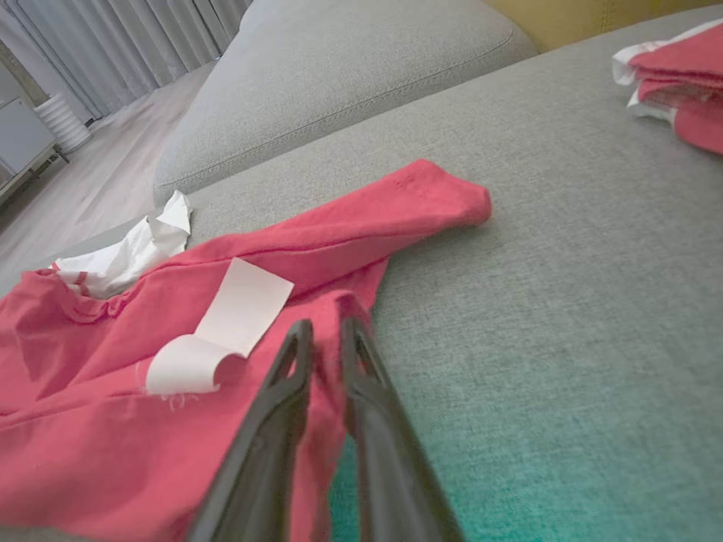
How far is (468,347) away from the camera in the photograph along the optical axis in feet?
0.430

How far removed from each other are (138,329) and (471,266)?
0.447 ft

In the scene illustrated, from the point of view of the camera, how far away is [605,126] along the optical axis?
0.652 feet

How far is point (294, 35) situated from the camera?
2.212 ft

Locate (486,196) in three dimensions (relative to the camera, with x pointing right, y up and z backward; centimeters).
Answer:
(5.1, 3.0, -16.1)

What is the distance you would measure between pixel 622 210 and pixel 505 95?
0.141 m

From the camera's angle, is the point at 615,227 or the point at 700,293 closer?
the point at 700,293

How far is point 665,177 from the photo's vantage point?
0.534 ft

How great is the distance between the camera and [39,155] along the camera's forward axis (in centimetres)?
222.0

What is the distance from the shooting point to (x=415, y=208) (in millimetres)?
165

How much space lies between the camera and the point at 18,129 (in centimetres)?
212.2

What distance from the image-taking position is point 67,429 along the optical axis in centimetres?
11.6

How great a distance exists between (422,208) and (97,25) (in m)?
3.940

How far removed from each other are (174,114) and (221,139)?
2.156 metres

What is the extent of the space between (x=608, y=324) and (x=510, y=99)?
18.1cm

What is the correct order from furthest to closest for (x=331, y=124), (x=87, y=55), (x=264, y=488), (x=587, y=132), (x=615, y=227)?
(x=87, y=55) > (x=331, y=124) > (x=587, y=132) > (x=615, y=227) > (x=264, y=488)

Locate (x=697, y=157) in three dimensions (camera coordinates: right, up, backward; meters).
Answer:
(0.138, 0.047, -0.165)

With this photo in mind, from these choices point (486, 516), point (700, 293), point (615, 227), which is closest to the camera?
point (486, 516)

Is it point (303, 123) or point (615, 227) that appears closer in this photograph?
point (615, 227)

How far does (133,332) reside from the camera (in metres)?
0.139

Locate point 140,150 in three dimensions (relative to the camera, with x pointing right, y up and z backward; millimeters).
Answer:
(-1219, 672, -1973)

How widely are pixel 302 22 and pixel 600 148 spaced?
2.354 ft

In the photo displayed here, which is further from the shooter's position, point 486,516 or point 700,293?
point 700,293
